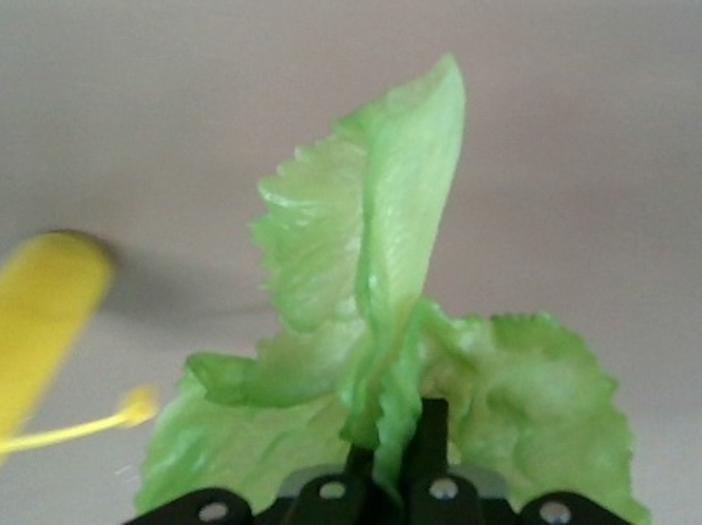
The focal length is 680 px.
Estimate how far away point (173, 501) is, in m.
0.113
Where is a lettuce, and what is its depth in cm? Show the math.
Pixel: (362, 347)
Opposite edges: (392, 493), (405, 83)
Size in pixels = √((405 - 392)² + (493 - 83)²) = 410 px
Physical size ≈ 10.5 cm
Depth = focal length · physical size / size in pixels = 680 · 10.5 / 410 = 17.4 cm
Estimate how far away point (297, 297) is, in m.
0.188
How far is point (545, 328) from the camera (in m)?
0.192
